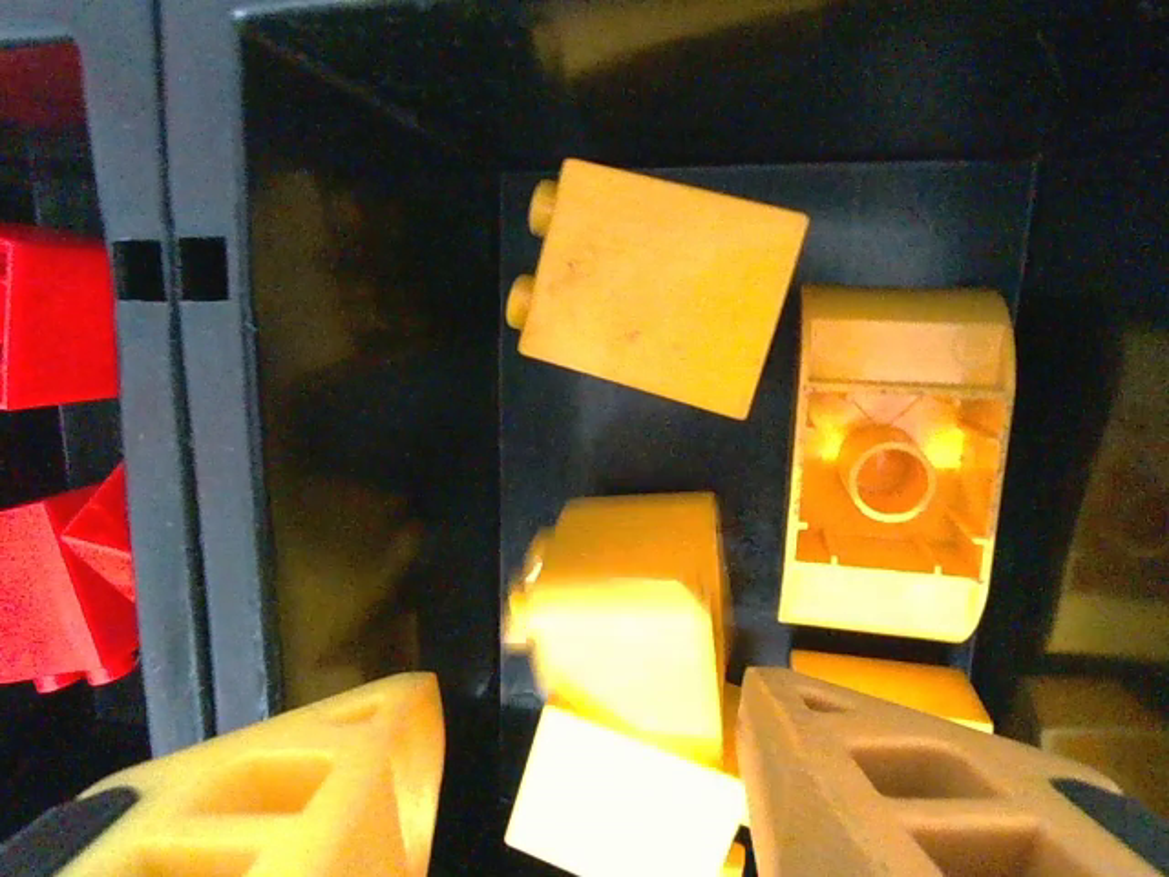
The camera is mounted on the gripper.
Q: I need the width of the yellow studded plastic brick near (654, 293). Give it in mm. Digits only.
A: 38
